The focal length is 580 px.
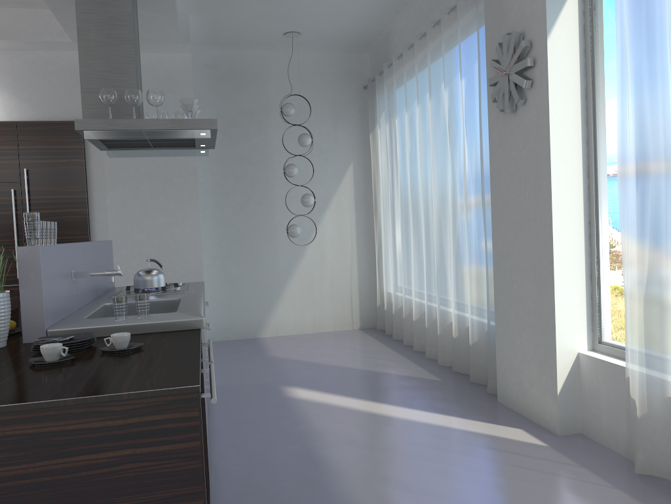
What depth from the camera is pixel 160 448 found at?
1788 millimetres

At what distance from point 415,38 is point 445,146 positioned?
117 centimetres

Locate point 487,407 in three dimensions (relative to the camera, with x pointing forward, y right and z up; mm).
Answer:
(4127, 1082, -1101)

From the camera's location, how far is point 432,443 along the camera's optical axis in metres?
3.49

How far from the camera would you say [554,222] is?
347 cm

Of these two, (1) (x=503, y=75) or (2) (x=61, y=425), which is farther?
(1) (x=503, y=75)

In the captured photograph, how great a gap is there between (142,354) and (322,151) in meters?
5.30

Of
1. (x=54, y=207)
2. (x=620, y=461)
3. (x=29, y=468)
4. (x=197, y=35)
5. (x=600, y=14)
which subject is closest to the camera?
(x=29, y=468)

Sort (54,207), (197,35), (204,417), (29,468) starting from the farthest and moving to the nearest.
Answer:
(197,35) → (54,207) → (204,417) → (29,468)

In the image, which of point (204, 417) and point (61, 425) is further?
point (204, 417)

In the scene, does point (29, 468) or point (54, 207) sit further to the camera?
point (54, 207)

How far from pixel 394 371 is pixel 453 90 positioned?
2.50m

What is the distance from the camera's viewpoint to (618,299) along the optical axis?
3.35 metres

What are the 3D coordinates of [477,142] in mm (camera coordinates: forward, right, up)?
(4551, 1111, 854)

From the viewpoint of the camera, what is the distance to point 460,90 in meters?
4.67

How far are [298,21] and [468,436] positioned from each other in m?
4.54

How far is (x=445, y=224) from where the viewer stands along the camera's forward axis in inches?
205

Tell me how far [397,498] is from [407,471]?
0.31 m

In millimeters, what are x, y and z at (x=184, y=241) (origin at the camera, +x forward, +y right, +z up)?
(6127, -1593, 114)

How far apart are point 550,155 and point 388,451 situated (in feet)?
6.52

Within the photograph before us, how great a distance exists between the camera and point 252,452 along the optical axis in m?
3.48

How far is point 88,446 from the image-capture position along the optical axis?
1.74 metres

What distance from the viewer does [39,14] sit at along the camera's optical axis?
5.48 metres
